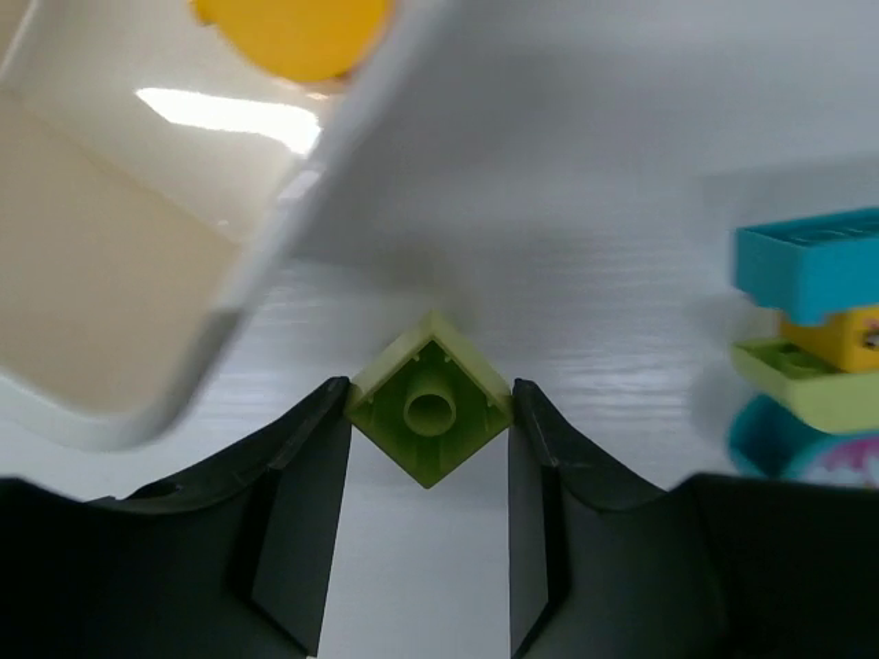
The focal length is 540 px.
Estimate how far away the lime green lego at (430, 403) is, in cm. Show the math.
Real size ≈ 3.5 cm
Opposite edges: (382, 448), (481, 356)
Size in the image = √((481 - 382)² + (448 - 356)²) = 135 px
Depth = focal length × real size / size in the image = 540 × 3.5 / 135 = 14.0 cm
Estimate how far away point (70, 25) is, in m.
0.141
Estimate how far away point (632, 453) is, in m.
0.192
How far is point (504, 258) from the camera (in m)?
0.167
